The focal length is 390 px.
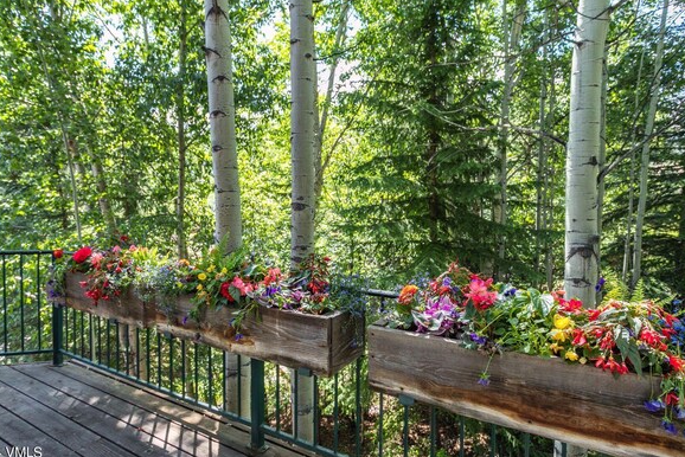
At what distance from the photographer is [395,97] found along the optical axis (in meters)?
5.13

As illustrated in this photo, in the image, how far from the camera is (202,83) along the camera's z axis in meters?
4.49

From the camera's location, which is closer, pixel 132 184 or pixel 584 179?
pixel 584 179

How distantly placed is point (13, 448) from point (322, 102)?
19.9ft

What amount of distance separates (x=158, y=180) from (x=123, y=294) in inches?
134

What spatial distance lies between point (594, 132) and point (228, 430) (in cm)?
257

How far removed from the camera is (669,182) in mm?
6612

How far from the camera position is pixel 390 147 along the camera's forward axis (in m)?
5.23

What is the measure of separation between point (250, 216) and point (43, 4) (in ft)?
16.6

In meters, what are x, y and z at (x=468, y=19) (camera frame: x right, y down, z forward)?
(1.55, -2.57, 4.76)

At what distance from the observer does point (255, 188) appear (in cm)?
855

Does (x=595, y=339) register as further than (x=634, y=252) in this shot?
No

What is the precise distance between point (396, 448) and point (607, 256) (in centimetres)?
520

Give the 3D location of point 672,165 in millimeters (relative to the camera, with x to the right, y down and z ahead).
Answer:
(5660, -1091, 6730)

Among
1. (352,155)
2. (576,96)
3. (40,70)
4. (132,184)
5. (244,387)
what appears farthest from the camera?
(352,155)

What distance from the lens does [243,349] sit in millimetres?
1802

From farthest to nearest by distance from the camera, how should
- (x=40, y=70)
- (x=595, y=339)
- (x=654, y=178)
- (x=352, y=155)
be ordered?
(x=352, y=155)
(x=654, y=178)
(x=40, y=70)
(x=595, y=339)

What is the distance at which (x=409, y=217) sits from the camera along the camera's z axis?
5049mm

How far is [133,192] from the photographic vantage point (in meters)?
5.02

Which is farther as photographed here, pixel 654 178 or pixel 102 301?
pixel 654 178

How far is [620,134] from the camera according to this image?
6411 millimetres

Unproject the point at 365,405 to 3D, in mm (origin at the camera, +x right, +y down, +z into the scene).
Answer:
(334, 2580, 5722)

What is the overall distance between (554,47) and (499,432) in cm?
534
